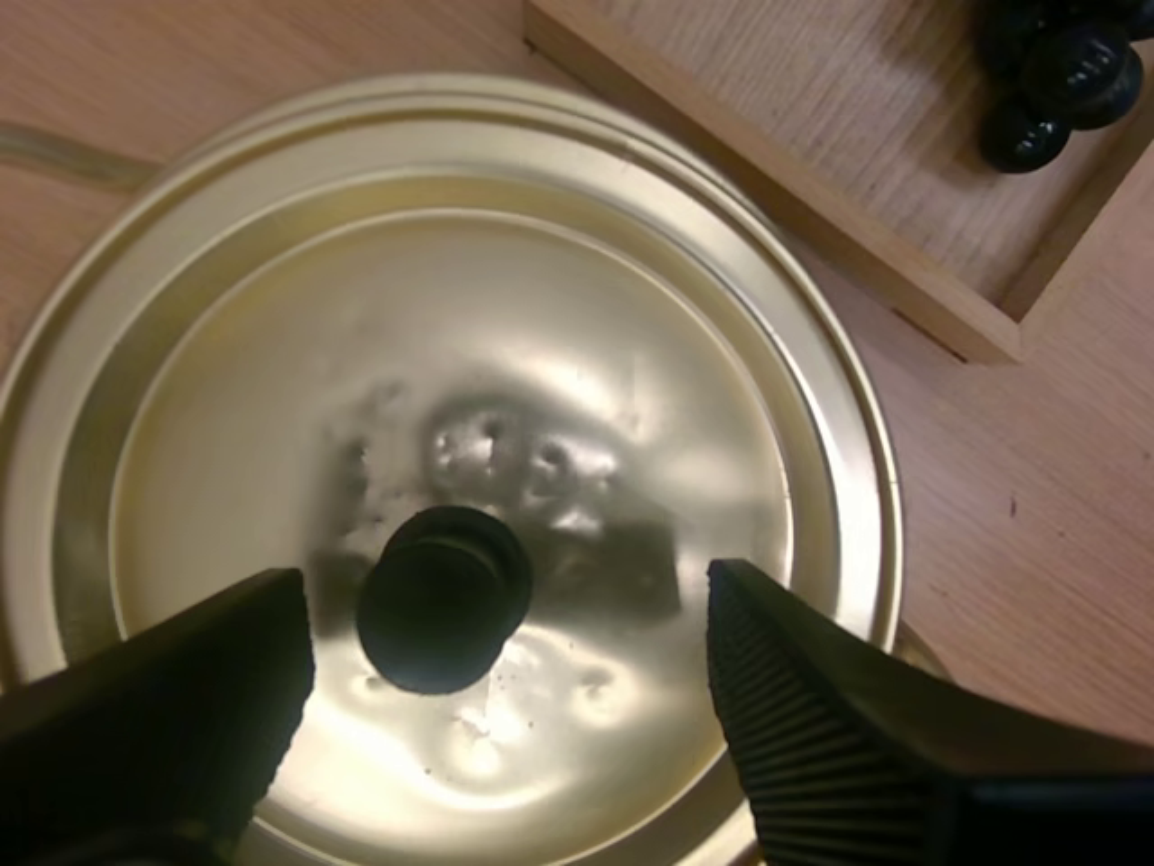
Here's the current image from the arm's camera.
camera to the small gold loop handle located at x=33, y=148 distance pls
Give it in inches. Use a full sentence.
In camera coordinates, the small gold loop handle located at x=33, y=148 has a depth of 7.2 inches.
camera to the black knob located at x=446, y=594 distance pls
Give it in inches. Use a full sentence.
In camera coordinates, the black knob located at x=446, y=594 has a depth of 4.3 inches.
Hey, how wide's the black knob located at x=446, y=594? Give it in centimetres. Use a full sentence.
The real-world width of the black knob located at x=446, y=594 is close to 2.3 centimetres.
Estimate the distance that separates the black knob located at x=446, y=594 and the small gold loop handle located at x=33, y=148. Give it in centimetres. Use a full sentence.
From the black knob located at x=446, y=594 to the small gold loop handle located at x=33, y=148 it is 17.7 centimetres.
